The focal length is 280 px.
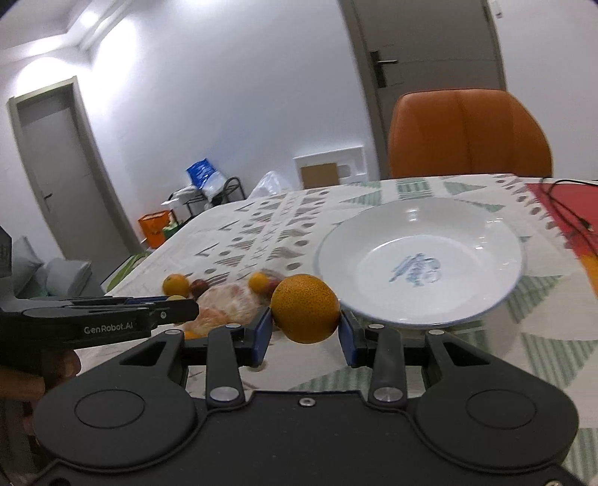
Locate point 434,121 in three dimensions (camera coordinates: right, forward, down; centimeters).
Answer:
(33.0, 62.0, -32.6)

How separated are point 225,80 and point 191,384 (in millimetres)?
1937

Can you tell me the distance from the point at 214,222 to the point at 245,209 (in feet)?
0.232

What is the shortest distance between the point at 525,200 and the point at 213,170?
2.025 m

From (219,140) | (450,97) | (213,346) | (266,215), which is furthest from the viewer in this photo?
(219,140)

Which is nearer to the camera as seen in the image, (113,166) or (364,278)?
(364,278)

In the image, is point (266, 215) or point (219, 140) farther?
point (219, 140)

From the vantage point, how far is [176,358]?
0.072 metres

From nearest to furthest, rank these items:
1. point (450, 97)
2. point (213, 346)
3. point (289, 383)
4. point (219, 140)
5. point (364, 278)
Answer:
point (213, 346)
point (289, 383)
point (364, 278)
point (450, 97)
point (219, 140)

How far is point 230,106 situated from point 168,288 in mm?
1760

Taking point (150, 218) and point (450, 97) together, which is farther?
point (150, 218)

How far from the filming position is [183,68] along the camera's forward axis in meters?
1.614

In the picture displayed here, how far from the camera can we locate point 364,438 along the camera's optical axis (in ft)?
0.142

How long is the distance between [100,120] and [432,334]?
3.076 meters

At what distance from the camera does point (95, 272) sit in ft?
6.970

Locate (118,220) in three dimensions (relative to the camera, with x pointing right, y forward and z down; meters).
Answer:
(-1.906, 2.347, -0.264)

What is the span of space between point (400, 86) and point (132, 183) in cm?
251.4

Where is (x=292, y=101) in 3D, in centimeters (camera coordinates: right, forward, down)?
(-9.1, 159.6, -91.7)

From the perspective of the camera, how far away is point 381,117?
149.7cm

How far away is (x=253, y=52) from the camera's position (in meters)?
1.456

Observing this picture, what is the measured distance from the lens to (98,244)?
218.0 centimetres

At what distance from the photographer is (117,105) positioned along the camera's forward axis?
6.261 feet

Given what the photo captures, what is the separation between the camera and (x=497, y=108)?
0.558 metres
